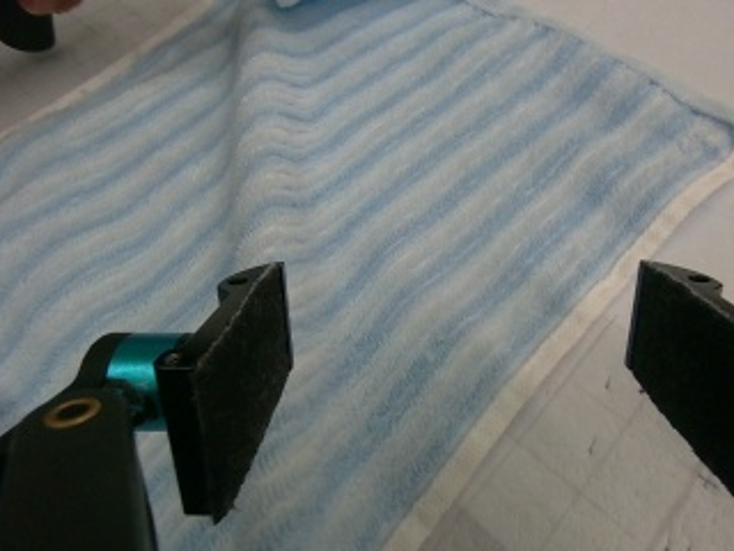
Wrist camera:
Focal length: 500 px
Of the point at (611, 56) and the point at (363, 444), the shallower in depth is the point at (363, 444).
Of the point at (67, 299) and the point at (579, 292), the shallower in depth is the point at (579, 292).
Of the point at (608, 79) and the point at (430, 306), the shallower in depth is the point at (430, 306).
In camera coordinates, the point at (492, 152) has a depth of nineteen centimetres.
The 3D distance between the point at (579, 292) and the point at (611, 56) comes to twelve centimetres.
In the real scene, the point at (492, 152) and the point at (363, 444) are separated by twelve centimetres, point to point.
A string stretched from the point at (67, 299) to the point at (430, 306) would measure twelve centimetres.
